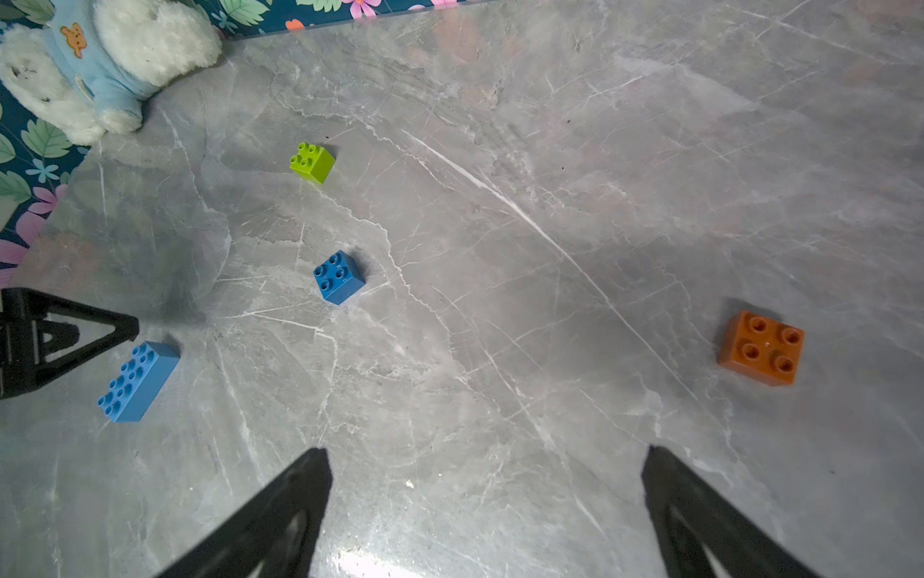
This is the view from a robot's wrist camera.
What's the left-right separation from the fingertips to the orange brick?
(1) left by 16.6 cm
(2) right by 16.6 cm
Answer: 2
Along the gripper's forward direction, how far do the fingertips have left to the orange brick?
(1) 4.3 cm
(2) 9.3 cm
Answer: 2
